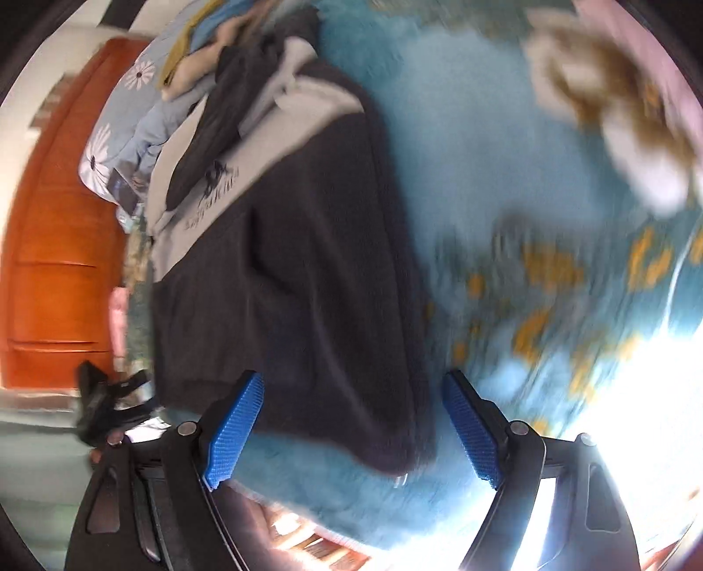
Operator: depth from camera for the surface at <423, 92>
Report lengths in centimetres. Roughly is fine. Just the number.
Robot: 11
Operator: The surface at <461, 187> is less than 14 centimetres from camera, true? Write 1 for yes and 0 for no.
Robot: 1
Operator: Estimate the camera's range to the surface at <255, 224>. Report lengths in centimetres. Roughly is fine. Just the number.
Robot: 18
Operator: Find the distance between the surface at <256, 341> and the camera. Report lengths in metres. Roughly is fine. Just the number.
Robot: 0.17
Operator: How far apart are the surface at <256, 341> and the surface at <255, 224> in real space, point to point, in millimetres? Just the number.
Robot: 82
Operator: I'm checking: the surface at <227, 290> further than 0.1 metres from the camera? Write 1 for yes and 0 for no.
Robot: 1
